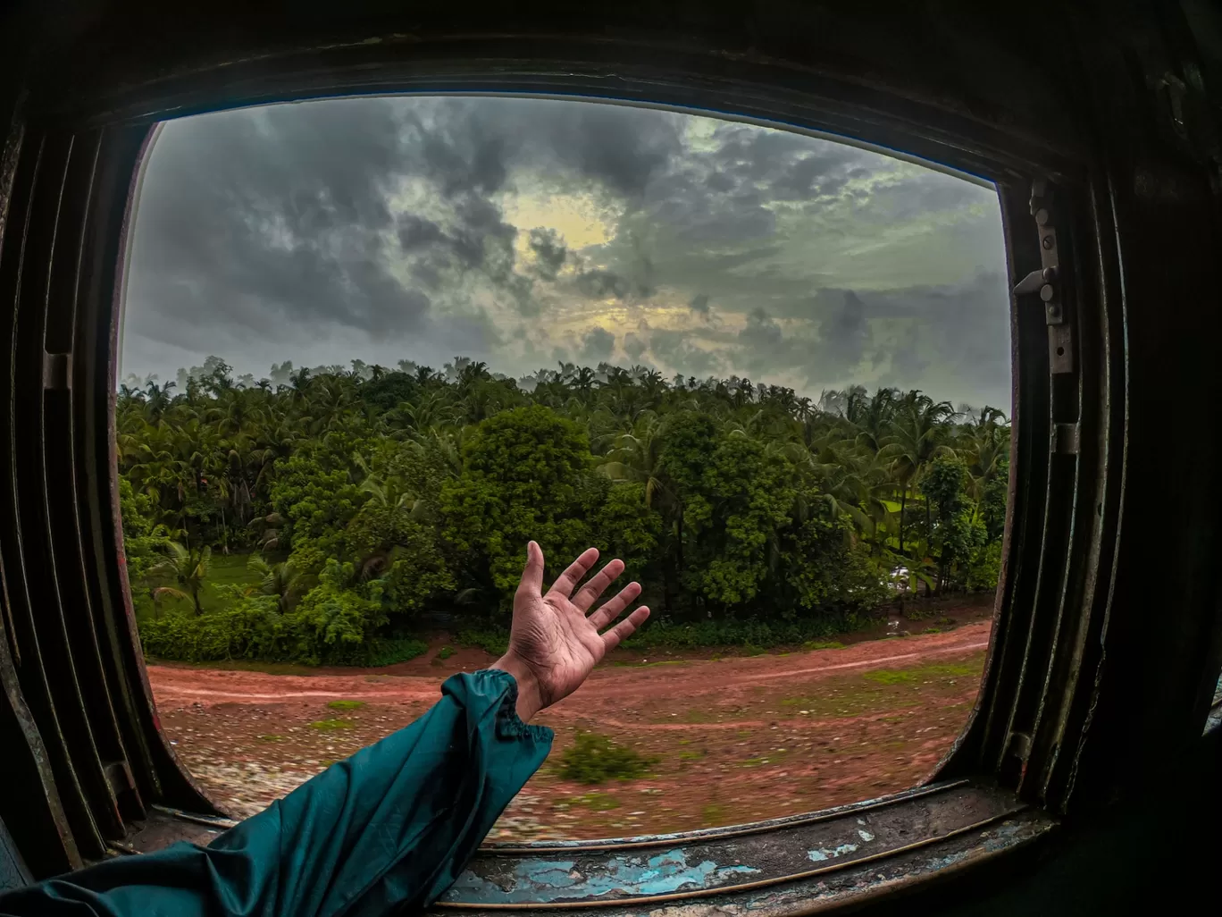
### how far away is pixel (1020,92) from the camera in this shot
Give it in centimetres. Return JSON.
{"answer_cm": 75.6}

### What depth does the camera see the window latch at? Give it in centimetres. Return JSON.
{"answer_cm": 81.8}

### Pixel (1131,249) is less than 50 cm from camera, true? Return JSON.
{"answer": false}

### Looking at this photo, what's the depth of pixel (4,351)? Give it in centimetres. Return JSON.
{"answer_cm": 76.7}

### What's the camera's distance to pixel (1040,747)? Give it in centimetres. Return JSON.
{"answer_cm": 82.8}

